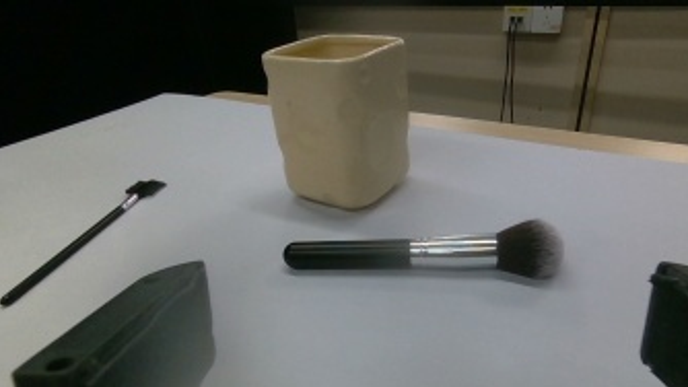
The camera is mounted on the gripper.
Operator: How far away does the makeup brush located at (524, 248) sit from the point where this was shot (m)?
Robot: Its depth is about 0.250 m.
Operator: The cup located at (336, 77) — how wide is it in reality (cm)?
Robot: Best guess: 9.5 cm.
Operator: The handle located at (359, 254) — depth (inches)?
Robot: Roughly 10.5 in.
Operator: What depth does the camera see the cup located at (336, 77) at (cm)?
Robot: Maybe 27.2 cm.
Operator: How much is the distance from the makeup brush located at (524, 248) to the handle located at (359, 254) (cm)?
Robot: Around 9.5 cm.
